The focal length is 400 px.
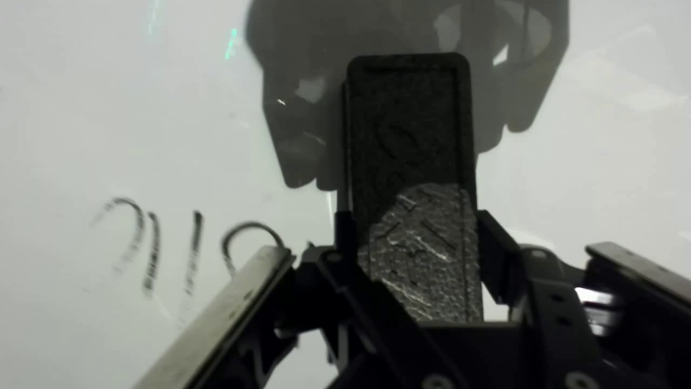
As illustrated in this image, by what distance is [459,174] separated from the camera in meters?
0.150

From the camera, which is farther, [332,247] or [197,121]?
[197,121]

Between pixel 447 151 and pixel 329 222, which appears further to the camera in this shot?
pixel 329 222

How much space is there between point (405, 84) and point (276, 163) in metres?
0.068

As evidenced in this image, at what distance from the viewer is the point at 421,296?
14.4 centimetres

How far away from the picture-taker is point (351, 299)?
0.310 ft

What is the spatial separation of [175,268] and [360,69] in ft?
0.390

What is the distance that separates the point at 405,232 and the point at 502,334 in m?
0.059

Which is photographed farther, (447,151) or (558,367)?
(447,151)

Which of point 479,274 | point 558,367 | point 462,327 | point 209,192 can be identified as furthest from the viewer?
point 209,192

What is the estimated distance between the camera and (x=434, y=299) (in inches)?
5.65

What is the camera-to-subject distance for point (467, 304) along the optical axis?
5.65 inches

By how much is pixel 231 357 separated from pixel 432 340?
4.2 cm

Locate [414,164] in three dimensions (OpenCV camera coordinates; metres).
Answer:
(0.026, -0.012, 0.150)

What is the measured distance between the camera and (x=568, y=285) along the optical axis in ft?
0.335

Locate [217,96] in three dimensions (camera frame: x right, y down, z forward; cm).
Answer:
(-5.7, -4.4, 17.6)

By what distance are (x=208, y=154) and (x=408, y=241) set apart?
9.7 centimetres

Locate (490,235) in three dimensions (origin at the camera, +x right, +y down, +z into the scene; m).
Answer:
(0.053, 0.015, 0.145)

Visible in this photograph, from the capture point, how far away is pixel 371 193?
148 millimetres

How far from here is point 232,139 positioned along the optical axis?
7.02 inches

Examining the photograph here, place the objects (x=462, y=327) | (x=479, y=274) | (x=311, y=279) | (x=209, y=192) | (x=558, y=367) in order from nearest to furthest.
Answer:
(x=558, y=367) → (x=462, y=327) → (x=311, y=279) → (x=479, y=274) → (x=209, y=192)

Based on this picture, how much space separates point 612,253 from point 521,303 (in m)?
0.042

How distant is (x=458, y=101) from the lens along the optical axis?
15.2 cm
